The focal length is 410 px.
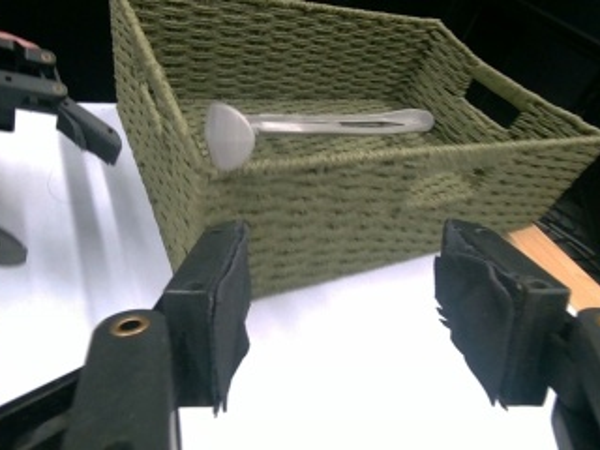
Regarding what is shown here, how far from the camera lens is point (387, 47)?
0.504 meters

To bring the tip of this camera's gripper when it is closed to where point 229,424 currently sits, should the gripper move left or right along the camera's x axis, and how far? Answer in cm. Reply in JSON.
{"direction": "left", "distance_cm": 5.1}

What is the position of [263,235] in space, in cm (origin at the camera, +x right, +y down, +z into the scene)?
(-2.2, 0.6, 24.5)

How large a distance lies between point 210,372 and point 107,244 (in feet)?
0.841

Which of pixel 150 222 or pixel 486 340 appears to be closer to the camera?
pixel 486 340

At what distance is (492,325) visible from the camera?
75 mm

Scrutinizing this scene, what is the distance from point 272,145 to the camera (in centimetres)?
42.5

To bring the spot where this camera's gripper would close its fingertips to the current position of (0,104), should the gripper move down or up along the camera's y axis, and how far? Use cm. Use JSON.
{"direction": "up", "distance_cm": 7.3}

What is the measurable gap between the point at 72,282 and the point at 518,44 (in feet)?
6.464

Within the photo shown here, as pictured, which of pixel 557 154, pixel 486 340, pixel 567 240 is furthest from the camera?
pixel 567 240

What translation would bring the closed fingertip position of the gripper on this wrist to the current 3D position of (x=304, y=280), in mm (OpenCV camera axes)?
(-8, 34, 189)

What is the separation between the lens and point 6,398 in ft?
0.703

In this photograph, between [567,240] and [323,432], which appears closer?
[323,432]

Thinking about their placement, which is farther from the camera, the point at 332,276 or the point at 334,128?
the point at 334,128

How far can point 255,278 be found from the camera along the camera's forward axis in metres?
0.272

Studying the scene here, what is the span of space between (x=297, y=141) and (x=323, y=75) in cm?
10.9

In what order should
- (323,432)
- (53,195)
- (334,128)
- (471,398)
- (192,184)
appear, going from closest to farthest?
(192,184), (323,432), (471,398), (53,195), (334,128)

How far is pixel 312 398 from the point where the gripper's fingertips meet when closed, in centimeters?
17.2

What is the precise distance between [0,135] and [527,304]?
1.341ft

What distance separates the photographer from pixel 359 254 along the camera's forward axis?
311mm

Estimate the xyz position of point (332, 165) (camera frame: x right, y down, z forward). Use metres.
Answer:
(0.018, -0.033, 0.227)

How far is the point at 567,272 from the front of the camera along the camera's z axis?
0.432 metres

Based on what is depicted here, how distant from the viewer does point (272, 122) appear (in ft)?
1.485

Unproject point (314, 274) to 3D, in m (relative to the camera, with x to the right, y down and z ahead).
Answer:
(0.011, 0.037, 0.302)

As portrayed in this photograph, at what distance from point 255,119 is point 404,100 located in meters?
0.235

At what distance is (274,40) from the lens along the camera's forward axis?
433 millimetres

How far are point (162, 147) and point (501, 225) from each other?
0.321 metres
